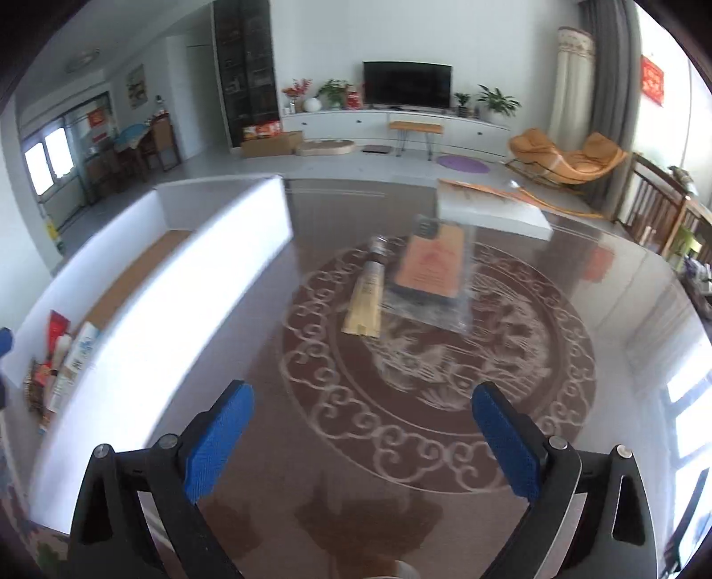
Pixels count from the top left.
Operator: The surface at <409, 129> further away than the surface at <534, 217>? Yes or no?
Robot: Yes
Operator: i need the depth for the flat white box at <494, 211>
I need it in centimetres. Just the number. (Use 'skip' if it's out of view.)
Robot: 39.9
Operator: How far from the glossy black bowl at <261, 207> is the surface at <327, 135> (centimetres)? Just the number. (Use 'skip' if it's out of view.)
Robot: skip
Operator: is the surface at <401, 165> closer than 90 centimeters to the camera
Yes or no?
Robot: No
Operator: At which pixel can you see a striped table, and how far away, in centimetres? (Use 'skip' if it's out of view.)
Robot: skip
